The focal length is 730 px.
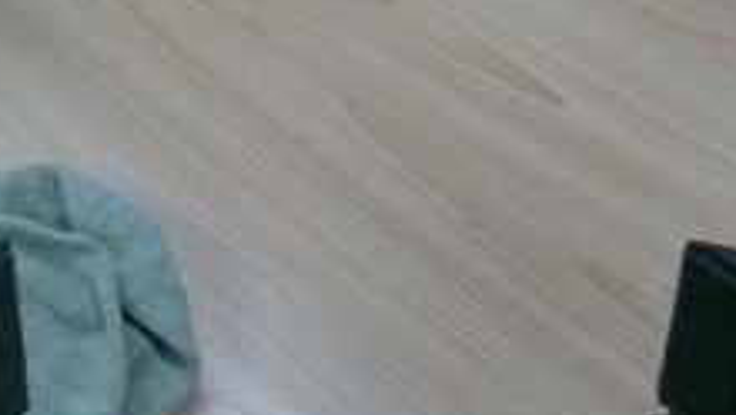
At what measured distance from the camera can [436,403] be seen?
19.3 centimetres

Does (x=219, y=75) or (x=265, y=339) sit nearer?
(x=265, y=339)

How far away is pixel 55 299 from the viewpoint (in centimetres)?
16.2

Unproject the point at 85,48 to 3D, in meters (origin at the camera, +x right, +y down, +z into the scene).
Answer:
(-0.095, -0.053, 0.236)

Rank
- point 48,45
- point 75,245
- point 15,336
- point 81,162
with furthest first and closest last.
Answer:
point 48,45 > point 81,162 > point 75,245 > point 15,336

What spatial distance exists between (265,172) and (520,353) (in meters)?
0.090

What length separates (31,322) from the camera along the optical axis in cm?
16.3

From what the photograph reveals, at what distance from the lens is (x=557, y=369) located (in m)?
0.205

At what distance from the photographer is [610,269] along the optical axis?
226 millimetres

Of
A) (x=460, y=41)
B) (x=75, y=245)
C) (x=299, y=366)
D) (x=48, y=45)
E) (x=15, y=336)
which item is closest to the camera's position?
(x=15, y=336)

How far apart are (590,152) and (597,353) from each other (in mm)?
71

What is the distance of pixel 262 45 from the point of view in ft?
0.820

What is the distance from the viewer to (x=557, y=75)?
0.267m

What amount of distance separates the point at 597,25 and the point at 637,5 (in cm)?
2.3

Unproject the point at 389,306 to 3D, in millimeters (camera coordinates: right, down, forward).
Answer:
(5, 28, 206)

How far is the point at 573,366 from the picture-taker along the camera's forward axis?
8.13 inches

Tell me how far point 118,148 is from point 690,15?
22.2 cm

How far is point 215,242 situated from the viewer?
0.676 feet

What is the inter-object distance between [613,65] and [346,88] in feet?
0.327

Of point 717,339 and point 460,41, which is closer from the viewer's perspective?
point 717,339

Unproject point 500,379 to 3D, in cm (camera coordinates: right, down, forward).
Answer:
(3.5, 4.6, 20.0)
